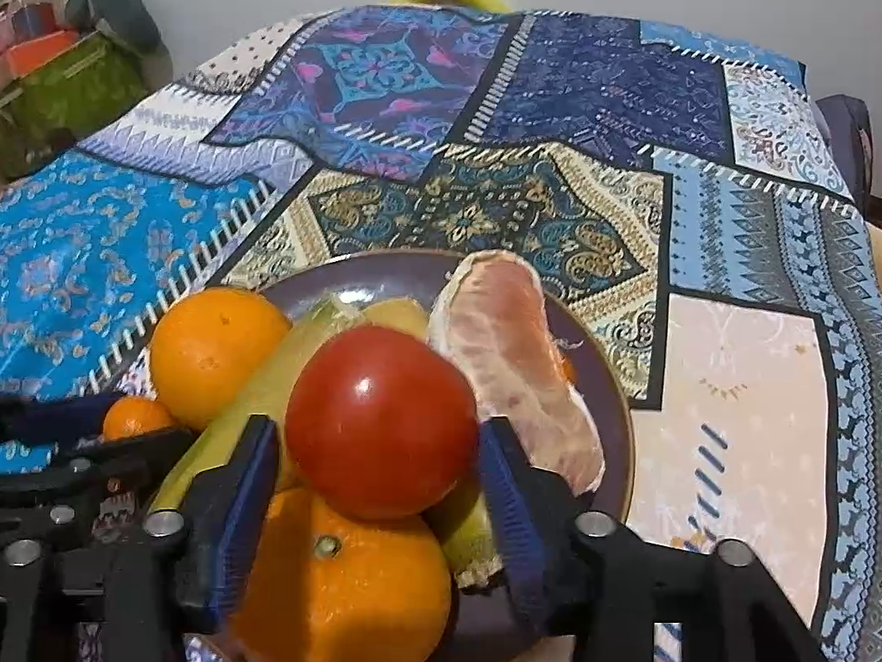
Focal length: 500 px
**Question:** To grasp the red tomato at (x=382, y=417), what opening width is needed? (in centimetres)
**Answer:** 4.5 cm

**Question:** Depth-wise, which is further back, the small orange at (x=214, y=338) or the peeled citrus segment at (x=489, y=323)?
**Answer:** the small orange

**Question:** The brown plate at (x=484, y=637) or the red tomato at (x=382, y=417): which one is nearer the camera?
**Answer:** the red tomato

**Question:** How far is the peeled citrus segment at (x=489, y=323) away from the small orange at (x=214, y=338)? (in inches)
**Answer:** 3.9 in

